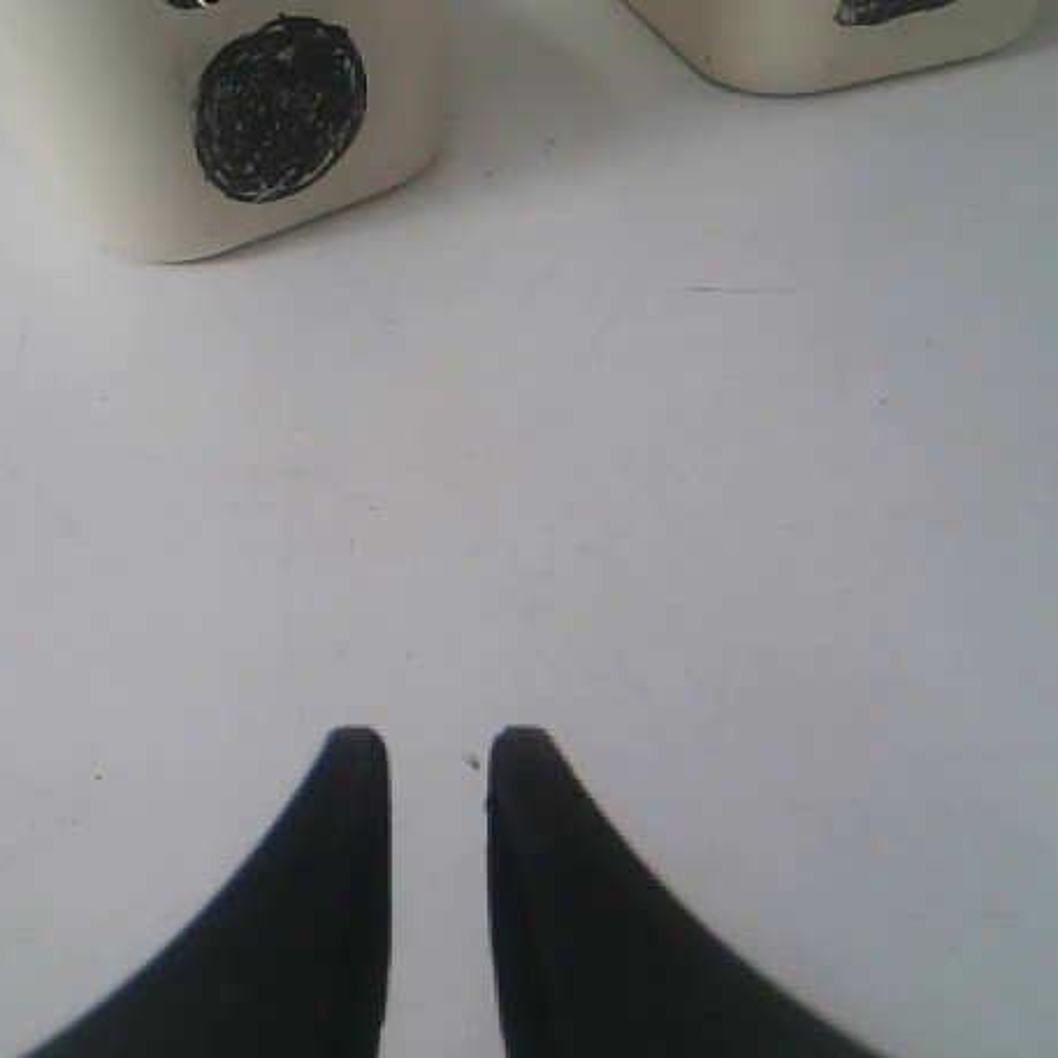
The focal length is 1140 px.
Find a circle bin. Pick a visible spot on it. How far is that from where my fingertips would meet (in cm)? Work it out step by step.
Where the fingertips would meet: at (436, 810), depth ≈ 12.0 cm
Circle bin: at (263, 142), depth ≈ 40.0 cm
Ahead = object depth − fingertip depth = 40.0 − 12.0 = 28.0 cm
Right of the fingertips ≈ -5.7 cm
Down from the fingertips ≈ -15.9 cm
Total distance = √(ahead² + right² + down²) = √(28.0² + (-5.7)² + (-15.9)²) = 32.7 cm
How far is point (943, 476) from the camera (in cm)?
31.3
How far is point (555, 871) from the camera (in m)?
0.087
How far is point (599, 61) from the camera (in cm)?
53.4
